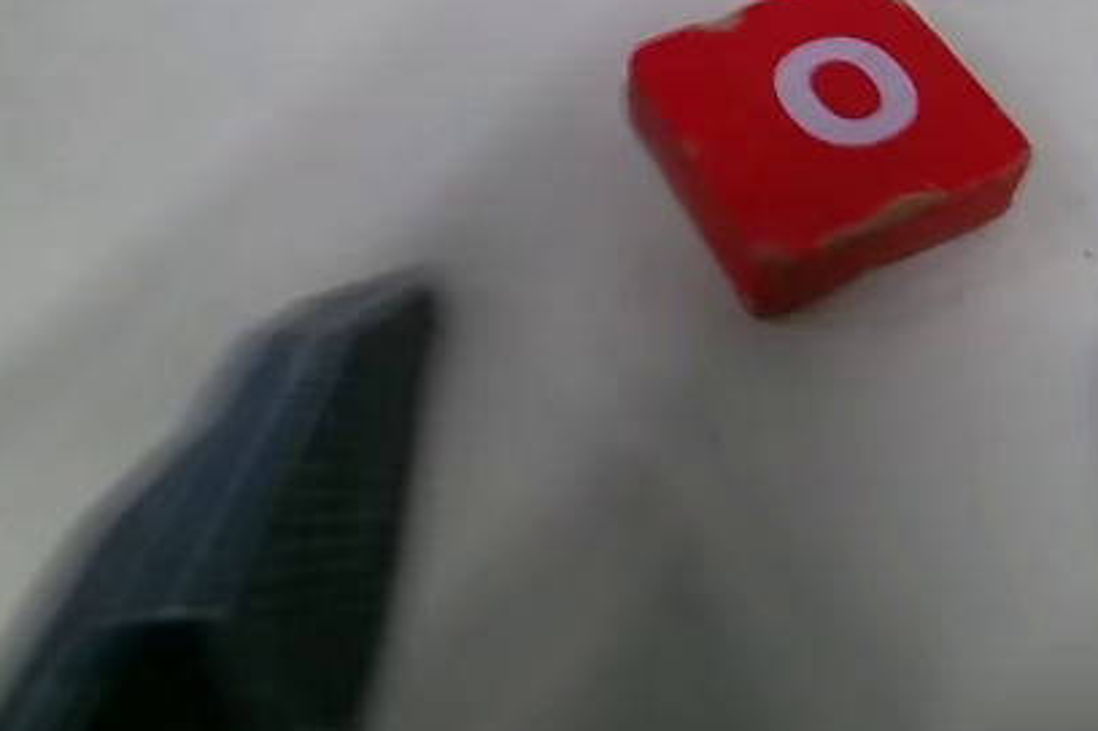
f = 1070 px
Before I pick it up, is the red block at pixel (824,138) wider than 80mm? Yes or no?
no

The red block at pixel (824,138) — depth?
roughly 4.2in

